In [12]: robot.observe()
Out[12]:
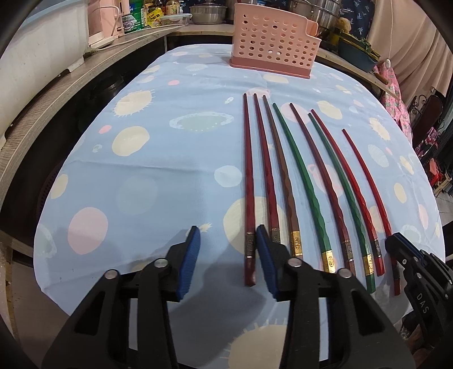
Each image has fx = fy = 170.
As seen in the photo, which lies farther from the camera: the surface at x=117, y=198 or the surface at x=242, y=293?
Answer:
the surface at x=117, y=198
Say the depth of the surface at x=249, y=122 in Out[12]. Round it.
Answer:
20 centimeters
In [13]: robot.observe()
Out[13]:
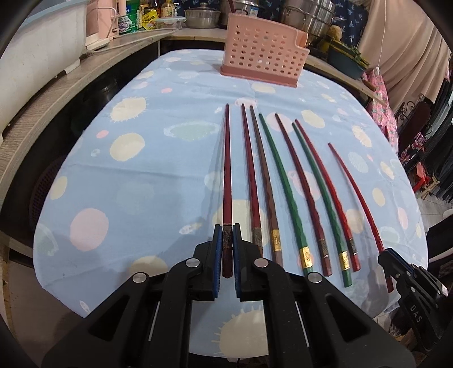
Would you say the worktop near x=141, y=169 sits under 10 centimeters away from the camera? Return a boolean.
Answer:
false
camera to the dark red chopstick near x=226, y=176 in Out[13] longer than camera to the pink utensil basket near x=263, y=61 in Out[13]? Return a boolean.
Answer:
false
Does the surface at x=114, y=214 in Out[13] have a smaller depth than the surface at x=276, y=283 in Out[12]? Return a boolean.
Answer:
false
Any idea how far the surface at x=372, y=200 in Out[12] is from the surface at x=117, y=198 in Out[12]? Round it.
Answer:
27 centimeters
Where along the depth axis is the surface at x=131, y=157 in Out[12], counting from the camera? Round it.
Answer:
16 centimeters
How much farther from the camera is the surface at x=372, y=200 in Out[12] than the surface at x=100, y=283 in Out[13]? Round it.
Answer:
5 centimeters
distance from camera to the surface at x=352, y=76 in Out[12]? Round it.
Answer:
51 centimeters
